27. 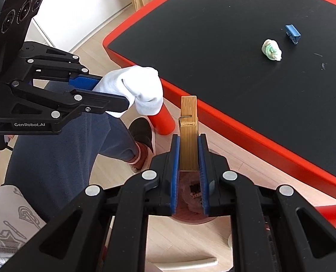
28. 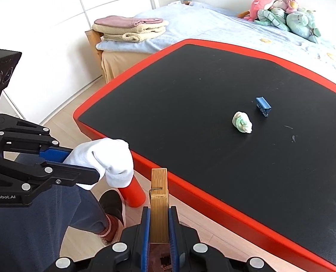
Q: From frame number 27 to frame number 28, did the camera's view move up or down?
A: up
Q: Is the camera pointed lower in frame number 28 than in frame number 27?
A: no
